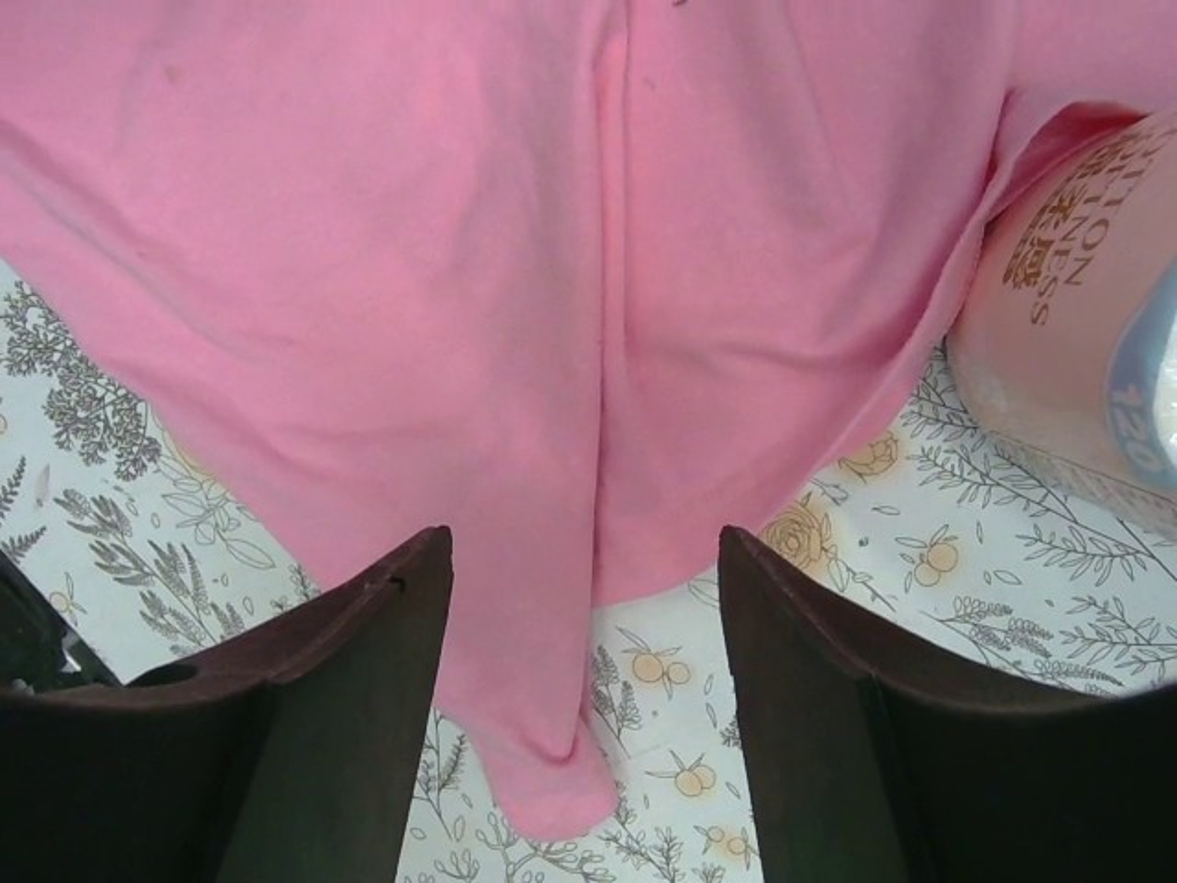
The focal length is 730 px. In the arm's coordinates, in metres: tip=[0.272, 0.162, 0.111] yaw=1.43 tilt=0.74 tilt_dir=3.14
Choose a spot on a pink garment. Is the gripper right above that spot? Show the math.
Pink garment: pixel (548, 276)
Spot straight below the gripper: (618, 470)
Offset right in the image ≈ -0.022 m
Offset up in the image ≈ 0.061 m
Image right, in the arm's axes = (cos(yaw), sin(yaw)) = (cos(1.43), sin(1.43)) = (0.140, 0.990)
Image up, in the arm's axes = (-sin(yaw), cos(yaw)) = (-0.990, 0.140)
Move = offset right × image right + offset up × image up = -0.022 × (0.140, 0.990) + 0.061 × (-0.990, 0.140) = (-0.063, -0.013) m
Goal = tip + move = (0.272, 0.162) + (-0.063, -0.013) = (0.209, 0.149) m
Length of the move = √((-0.063)² + (-0.013)²) = 0.064 m
Lined up (within 0.02 m)? 0.064 ≥ 0.02, so no
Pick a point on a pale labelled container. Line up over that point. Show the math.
Pale labelled container: pixel (1063, 366)
Spot straight below the gripper: (618, 470)
Offset right in the image ≈ 0.102 m
Offset up in the image ≈ 0.036 m
Image right, in the arm's axes = (cos(yaw), sin(yaw)) = (cos(1.43), sin(1.43)) = (0.140, 0.990)
Image up, in the arm's axes = (-sin(yaw), cos(yaw)) = (-0.990, 0.140)
Move = offset right × image right + offset up × image up = 0.102 × (0.140, 0.990) + 0.036 × (-0.990, 0.140) = (-0.021, 0.106) m
Goal = tip + move = (0.272, 0.162) + (-0.021, 0.106) = (0.251, 0.268) m
Length of the move = √((-0.021)² + 0.106²) = 0.108 m
Lined up to begin with (within 0.02 m)? 0.108 ≥ 0.02, so no
